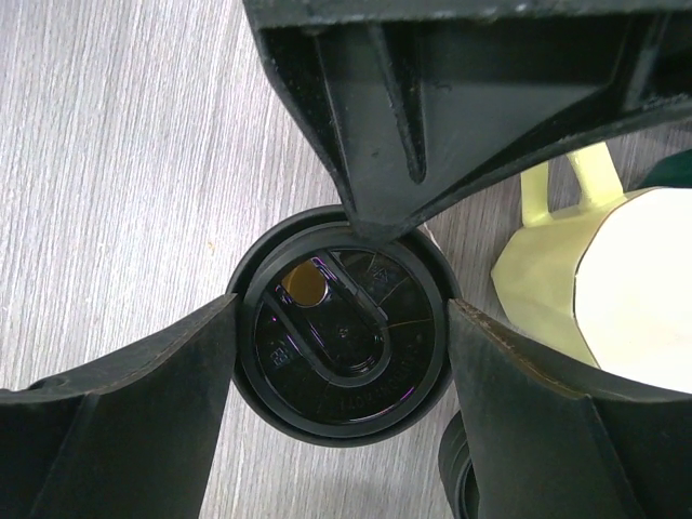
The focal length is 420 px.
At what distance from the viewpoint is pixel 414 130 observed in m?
0.09

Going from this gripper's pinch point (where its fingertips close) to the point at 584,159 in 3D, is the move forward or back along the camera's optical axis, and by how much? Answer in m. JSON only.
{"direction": "forward", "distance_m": 0.019}

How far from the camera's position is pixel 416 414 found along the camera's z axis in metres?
0.14

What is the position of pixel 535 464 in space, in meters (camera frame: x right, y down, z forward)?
(0.035, 0.038, 0.078)

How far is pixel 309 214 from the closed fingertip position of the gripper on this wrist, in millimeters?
36

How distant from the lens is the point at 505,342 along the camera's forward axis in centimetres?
10.0

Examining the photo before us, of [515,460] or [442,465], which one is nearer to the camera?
[515,460]

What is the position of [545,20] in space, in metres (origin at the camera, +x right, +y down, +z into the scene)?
(0.031, -0.038, 0.066)

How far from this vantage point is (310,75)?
0.278ft

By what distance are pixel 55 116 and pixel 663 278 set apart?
325 mm

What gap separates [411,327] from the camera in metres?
0.14

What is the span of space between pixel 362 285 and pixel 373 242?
0.01m

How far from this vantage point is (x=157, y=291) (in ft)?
0.85

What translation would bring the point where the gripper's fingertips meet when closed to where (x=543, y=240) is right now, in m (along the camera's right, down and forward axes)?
(0.094, -0.027, 0.048)

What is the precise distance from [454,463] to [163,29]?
0.31 metres

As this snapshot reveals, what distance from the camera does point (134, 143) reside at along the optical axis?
0.840 feet

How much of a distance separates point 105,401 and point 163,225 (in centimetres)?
20.9

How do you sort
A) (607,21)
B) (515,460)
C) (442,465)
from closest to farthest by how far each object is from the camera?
1. (607,21)
2. (515,460)
3. (442,465)

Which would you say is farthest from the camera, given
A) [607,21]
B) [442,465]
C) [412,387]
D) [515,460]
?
[442,465]

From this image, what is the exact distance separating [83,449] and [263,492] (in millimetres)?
237

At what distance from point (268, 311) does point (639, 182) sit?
26.0cm

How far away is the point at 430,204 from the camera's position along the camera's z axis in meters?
0.11

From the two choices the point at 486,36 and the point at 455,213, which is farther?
the point at 455,213

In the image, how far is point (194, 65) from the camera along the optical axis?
0.26 meters

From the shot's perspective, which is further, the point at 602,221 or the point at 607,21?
the point at 602,221

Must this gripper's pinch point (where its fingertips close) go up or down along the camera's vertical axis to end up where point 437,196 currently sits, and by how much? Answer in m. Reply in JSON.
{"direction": "up", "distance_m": 0.034}

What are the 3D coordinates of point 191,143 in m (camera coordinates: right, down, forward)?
(-0.095, -0.071, 0.258)
